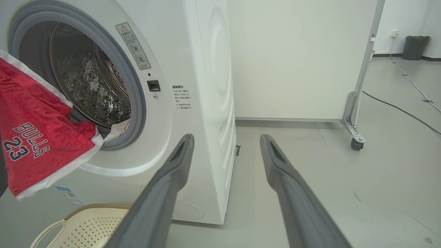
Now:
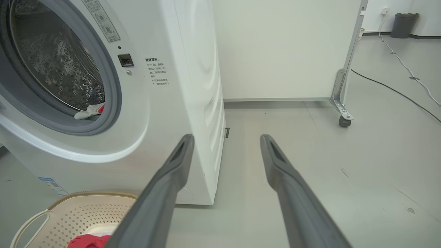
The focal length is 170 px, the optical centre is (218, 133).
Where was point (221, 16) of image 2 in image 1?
[236, 41]
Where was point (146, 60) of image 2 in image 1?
[173, 87]
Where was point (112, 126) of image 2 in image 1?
[134, 142]
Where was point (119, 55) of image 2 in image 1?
[148, 81]
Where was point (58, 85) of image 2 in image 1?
[83, 101]
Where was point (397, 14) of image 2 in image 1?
[407, 37]
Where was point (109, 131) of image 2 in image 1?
[130, 147]
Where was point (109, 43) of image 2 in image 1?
[140, 70]
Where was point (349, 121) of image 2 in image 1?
[361, 144]
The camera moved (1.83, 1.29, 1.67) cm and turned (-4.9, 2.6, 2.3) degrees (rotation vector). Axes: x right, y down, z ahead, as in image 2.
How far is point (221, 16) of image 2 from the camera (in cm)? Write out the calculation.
Same point in image 1: (236, 41)
Lens distortion: small
With the camera's turn undone = (236, 41) rotated by (4.9, -2.6, -2.3) degrees = (225, 21)
Parallax in y = 21 - 16 = 5 px, too small to triangulate
Depth by eye: about 72.1 cm
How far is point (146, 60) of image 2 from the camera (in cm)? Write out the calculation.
Same point in image 1: (173, 87)
Lens distortion: small
With the camera's turn undone = (173, 87) rotated by (4.9, -2.6, -2.3) degrees = (161, 72)
Parallax in x = 161 - 146 = 15 px
Pixels from centre = 161 - 218 = -57 px
Depth = (focal length * move right - pixels from centre * move ahead) / parallax = (170 * 1.83 - (-57) * 1.67) / 15 = (311.1 - (-95.19)) / 15 = 406.29 / 15 = 27.1 cm
